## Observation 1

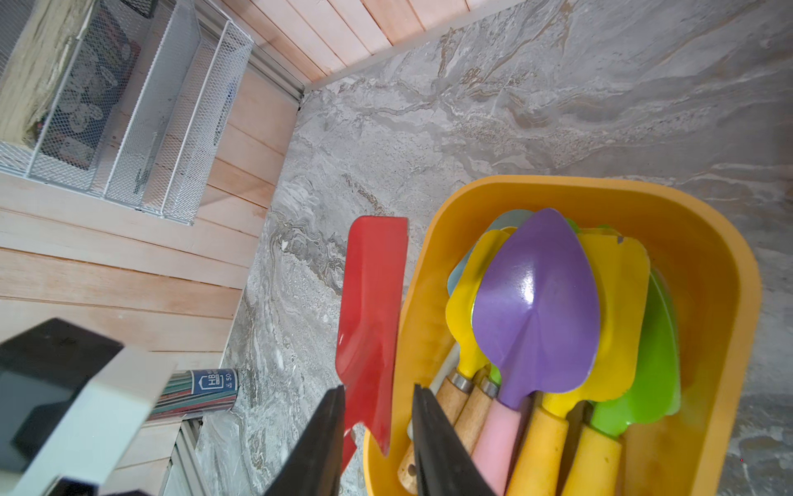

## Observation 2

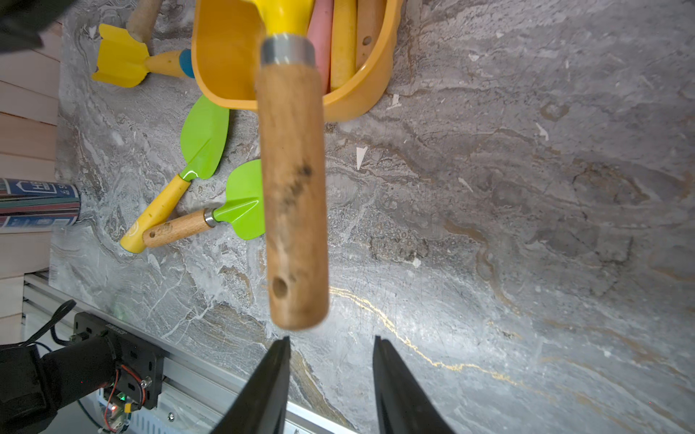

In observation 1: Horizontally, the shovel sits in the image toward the right.
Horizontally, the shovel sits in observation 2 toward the left.
